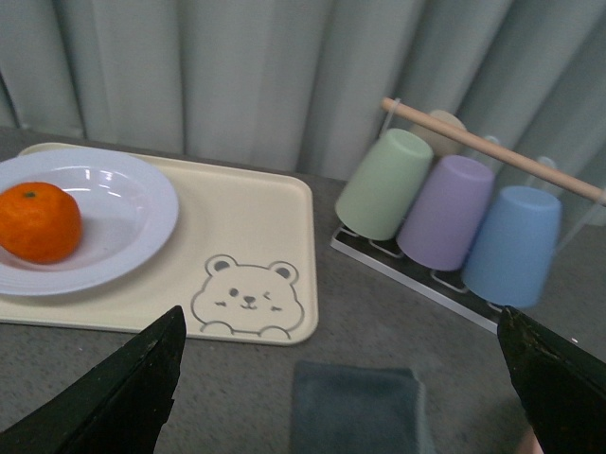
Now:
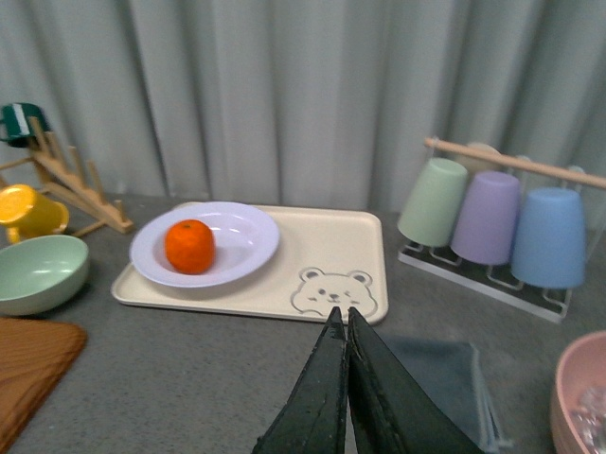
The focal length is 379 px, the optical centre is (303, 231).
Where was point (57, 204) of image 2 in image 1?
out of view
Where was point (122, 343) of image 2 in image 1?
out of view
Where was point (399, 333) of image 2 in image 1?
[329, 354]
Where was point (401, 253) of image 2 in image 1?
[334, 239]
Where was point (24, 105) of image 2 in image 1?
out of view
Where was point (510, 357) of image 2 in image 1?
[453, 383]
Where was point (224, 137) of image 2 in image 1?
[101, 53]
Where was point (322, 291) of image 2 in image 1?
[234, 292]
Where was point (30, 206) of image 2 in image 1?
out of view
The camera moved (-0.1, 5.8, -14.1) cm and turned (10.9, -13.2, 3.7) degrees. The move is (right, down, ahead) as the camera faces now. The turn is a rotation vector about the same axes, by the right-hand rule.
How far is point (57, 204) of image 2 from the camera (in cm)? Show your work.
Same point in image 1: out of view, so can't triangulate
Depth by eye: about 60.5 cm
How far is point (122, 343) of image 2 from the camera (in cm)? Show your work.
Same point in image 1: out of view, so can't triangulate
Depth by eye: about 45.2 cm
